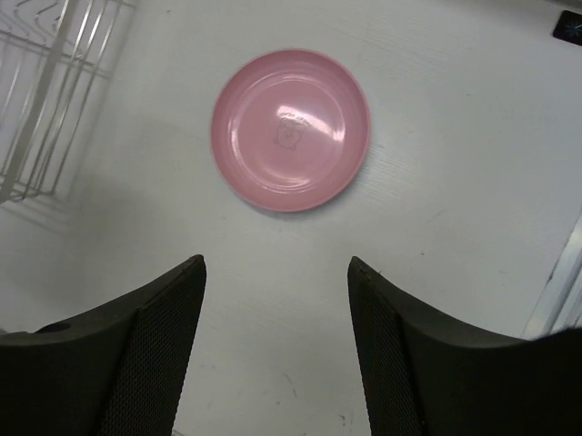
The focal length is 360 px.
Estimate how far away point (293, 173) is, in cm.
46.4
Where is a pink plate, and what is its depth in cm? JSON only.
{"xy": [289, 129], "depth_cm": 46.1}
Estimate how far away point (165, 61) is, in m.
0.496
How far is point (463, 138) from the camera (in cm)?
43.2
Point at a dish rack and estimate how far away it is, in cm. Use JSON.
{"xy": [59, 44], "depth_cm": 52.3}
